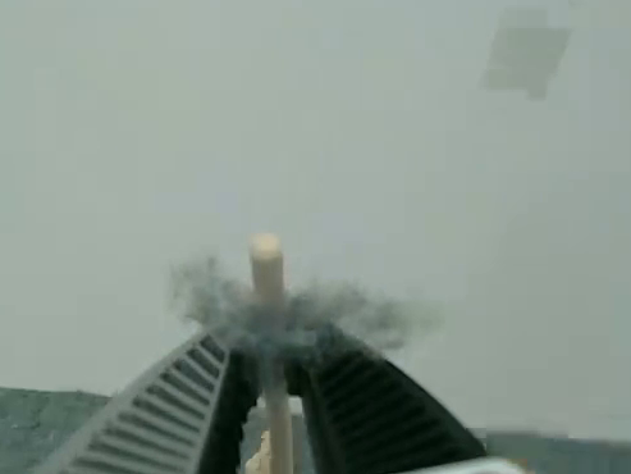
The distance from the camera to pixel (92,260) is 445 millimeters.
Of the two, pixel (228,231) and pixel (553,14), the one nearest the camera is pixel (553,14).
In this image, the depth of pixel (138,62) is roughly 378 millimeters.
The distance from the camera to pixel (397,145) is 422 millimeters.
